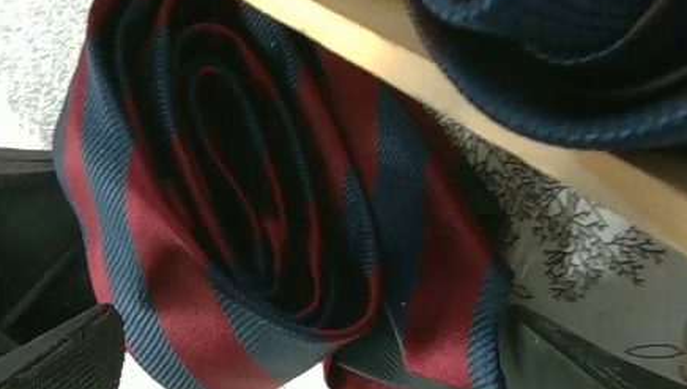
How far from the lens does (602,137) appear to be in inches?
2.58

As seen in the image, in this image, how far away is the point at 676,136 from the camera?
0.207 ft

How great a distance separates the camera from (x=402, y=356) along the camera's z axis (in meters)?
0.147

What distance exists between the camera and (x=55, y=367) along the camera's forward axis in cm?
10.6

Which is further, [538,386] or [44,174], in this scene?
[44,174]

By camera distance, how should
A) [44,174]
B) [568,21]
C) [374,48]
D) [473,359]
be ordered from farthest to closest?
1. [44,174]
2. [473,359]
3. [374,48]
4. [568,21]

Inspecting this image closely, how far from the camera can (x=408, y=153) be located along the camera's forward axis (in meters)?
0.148

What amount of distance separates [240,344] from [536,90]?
0.092 meters

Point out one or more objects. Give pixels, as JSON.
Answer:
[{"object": "striped tie", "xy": [271, 196]}]

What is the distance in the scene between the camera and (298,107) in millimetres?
154

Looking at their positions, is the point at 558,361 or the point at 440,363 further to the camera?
the point at 440,363

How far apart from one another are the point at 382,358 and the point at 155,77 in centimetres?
8.0

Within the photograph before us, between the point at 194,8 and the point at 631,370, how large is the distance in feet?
0.395

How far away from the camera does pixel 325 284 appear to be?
148mm

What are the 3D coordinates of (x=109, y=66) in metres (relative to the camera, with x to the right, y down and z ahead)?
(-0.051, -0.028, 0.148)

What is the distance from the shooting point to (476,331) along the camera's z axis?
0.137 metres

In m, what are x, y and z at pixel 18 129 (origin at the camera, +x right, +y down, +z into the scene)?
(-0.177, -0.035, 0.365)
